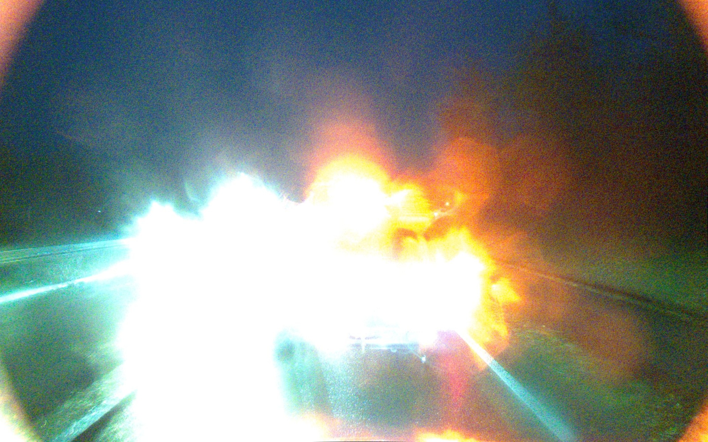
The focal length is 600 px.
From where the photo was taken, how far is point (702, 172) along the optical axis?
1416 centimetres

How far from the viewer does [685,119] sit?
15.0 m

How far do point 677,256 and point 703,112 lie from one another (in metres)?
3.82

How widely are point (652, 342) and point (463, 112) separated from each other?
31.3 metres

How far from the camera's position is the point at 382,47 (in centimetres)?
515

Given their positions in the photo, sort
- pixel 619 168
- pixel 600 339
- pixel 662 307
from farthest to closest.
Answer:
pixel 619 168 → pixel 662 307 → pixel 600 339

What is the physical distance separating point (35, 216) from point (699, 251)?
97.5ft

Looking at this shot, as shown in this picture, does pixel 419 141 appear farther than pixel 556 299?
No

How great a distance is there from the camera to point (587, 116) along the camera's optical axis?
934 inches

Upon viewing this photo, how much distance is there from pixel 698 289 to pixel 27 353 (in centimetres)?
1139

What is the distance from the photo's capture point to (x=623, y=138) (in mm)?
19701

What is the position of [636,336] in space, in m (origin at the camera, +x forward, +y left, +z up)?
(7.22, -3.35, -1.38)

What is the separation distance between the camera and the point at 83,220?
1388 inches

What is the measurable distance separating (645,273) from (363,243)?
1117 centimetres

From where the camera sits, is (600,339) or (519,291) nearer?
(600,339)

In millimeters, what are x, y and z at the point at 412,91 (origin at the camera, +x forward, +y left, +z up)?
(5219, -459, 1049)

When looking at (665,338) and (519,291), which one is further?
(519,291)

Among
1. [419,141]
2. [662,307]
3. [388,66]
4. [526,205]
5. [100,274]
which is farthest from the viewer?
[526,205]

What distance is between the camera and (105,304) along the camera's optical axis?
32.6 feet

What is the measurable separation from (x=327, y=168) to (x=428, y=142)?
93 centimetres

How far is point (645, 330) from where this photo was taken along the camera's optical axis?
298 inches

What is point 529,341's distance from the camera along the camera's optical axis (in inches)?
274

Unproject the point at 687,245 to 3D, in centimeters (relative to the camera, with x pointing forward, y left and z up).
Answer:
(1419, -781, -64)
